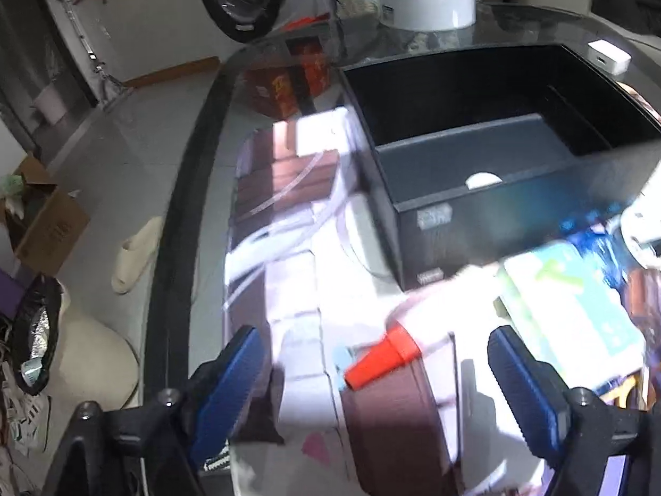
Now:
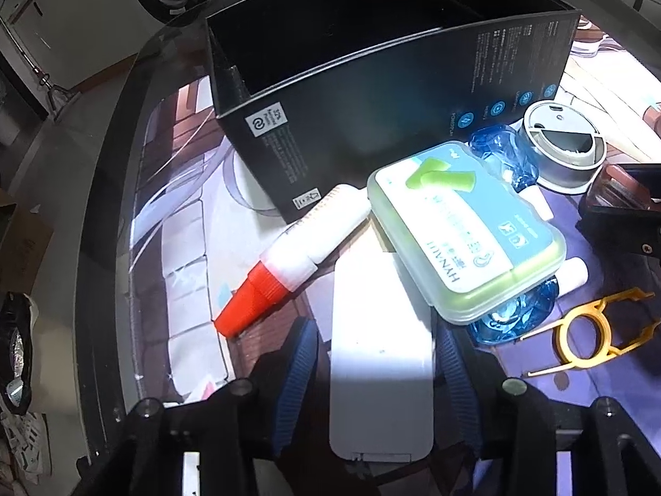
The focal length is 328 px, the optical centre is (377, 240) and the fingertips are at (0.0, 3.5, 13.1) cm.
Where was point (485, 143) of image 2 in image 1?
[587, 246]
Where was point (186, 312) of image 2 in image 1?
[295, 361]
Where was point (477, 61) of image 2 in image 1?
[593, 183]
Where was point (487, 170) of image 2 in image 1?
[591, 273]
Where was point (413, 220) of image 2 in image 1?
[537, 310]
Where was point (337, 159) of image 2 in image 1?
[471, 248]
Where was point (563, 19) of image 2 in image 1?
out of view
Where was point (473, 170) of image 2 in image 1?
[583, 275]
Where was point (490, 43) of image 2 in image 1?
[606, 170]
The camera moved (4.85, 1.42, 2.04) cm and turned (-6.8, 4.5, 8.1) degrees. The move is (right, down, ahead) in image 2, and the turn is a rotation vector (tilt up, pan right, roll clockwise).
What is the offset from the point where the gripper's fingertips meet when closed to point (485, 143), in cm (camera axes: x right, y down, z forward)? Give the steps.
In image 1: (587, 246)
Lens distortion: too large to triangulate
Depth by eye ≈ 14.8 cm
Right of the camera ≈ 5.2 cm
Down from the camera ≈ -4.7 cm
From the fingertips = (right, down, depth) − fingertips = (5.2, -4.7, 14.8) − (0.0, 3.5, 13.1) = (5.2, -8.2, 1.7) cm
Between the fingers? no
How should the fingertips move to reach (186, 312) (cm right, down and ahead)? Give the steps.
In image 1: (295, 361)
Lens distortion: too large to triangulate
Depth by eye ≈ 14.1 cm
Right of the camera ≈ -9.5 cm
Down from the camera ≈ 3.6 cm
From the fingertips = (right, down, depth) − fingertips = (-9.5, 3.6, 14.1) − (0.0, 3.5, 13.1) = (-9.5, 0.1, 1.0) cm
Between the fingers? no
